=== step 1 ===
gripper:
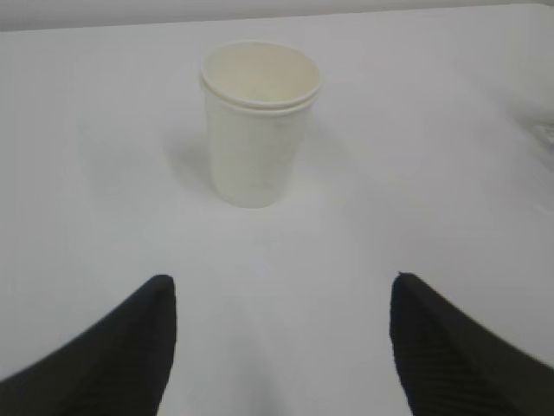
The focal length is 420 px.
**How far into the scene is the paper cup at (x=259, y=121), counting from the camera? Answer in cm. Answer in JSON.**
{"estimate_cm": 22.3}

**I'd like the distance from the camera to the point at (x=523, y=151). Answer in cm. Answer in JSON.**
{"estimate_cm": 37.0}

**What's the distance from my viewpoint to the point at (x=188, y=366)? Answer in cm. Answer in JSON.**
{"estimate_cm": 19.6}

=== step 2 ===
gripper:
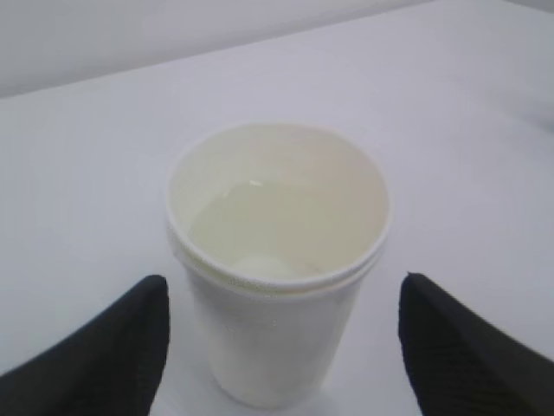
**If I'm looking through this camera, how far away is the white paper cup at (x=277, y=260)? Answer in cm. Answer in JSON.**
{"estimate_cm": 21.8}

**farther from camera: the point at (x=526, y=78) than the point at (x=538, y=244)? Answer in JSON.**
{"estimate": true}

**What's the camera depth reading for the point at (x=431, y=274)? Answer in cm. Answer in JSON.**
{"estimate_cm": 21.9}

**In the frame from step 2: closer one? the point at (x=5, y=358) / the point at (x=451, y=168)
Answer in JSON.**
{"estimate": "point at (x=5, y=358)"}

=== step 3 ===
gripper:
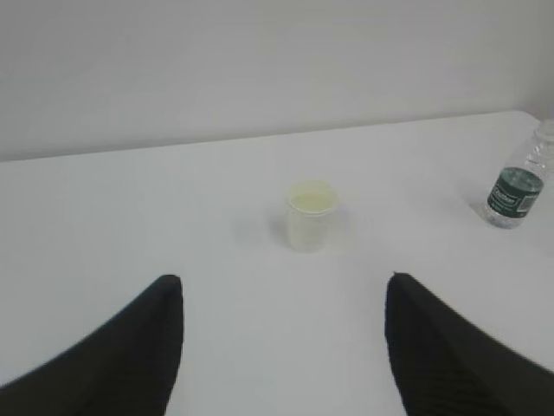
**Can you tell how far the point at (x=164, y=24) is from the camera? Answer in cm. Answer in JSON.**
{"estimate_cm": 65.1}

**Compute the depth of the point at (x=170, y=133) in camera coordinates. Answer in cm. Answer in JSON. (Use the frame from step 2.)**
{"estimate_cm": 31.3}

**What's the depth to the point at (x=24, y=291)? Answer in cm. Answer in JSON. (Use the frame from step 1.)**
{"estimate_cm": 21.2}

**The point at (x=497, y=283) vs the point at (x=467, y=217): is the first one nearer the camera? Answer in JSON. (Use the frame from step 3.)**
{"estimate": true}

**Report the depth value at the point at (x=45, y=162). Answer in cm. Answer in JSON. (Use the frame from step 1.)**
{"estimate_cm": 28.4}

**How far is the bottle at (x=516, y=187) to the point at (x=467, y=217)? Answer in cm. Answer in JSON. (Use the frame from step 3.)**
{"estimate_cm": 8.7}

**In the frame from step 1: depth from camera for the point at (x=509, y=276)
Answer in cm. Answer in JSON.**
{"estimate_cm": 26.2}

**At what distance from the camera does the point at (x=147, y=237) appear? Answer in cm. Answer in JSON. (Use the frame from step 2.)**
{"estimate_cm": 22.9}

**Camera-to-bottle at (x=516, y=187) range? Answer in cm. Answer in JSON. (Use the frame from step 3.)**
{"estimate_cm": 61.5}

